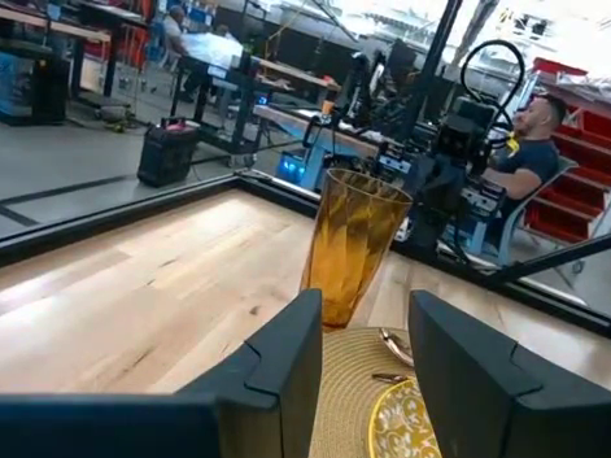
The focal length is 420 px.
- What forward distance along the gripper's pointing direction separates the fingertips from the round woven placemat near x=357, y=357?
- 25.7 centimeters.
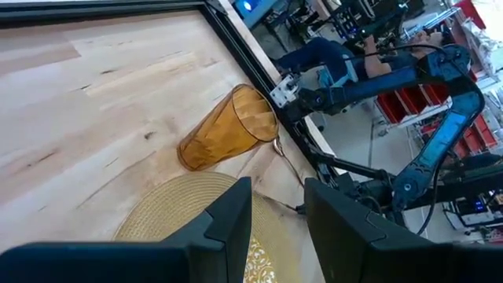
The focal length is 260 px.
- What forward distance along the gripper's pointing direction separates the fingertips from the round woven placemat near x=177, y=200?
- 23.8 centimeters.
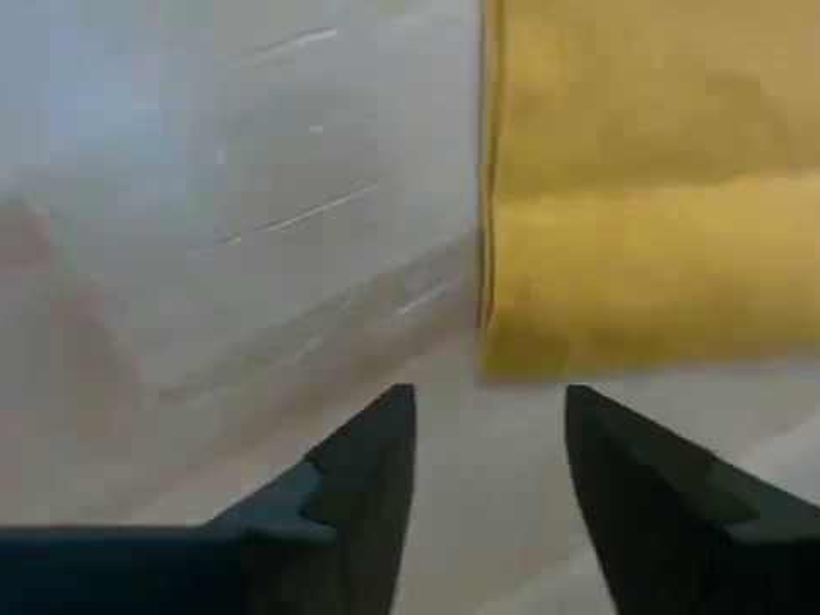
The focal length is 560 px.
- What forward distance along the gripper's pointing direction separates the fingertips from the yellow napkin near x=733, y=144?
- 4.2 centimeters.
